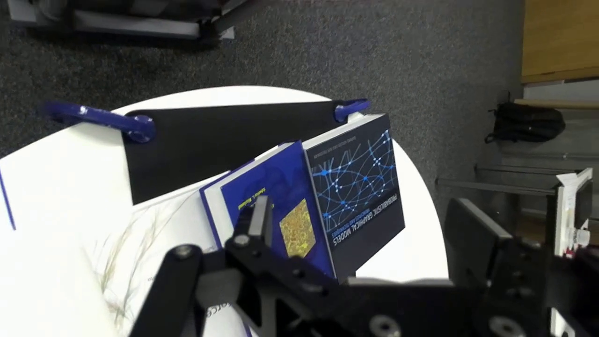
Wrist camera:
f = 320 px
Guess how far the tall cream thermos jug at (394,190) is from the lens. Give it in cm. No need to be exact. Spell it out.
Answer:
tall cream thermos jug not found
Find a flat black rectangular sheet and give the pixel.
Answer:
(224,135)
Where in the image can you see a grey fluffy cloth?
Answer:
not visible
